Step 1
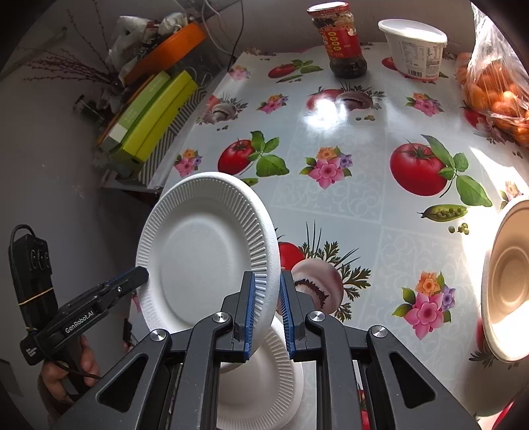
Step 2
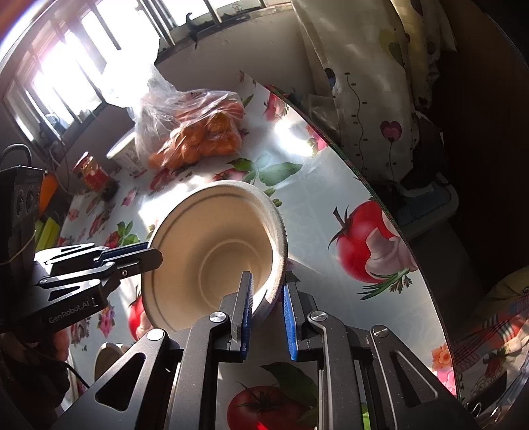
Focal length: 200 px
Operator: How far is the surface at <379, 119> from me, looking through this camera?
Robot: 0.287 m.
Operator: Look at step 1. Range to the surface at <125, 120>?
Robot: 0.354 m.
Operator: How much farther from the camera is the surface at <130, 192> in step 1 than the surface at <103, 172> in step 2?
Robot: 0.526 m.
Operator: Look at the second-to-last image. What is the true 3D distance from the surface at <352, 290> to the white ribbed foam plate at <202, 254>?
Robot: 0.132 m.
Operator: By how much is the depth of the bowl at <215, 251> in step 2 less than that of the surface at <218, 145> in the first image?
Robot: 0.138 m.
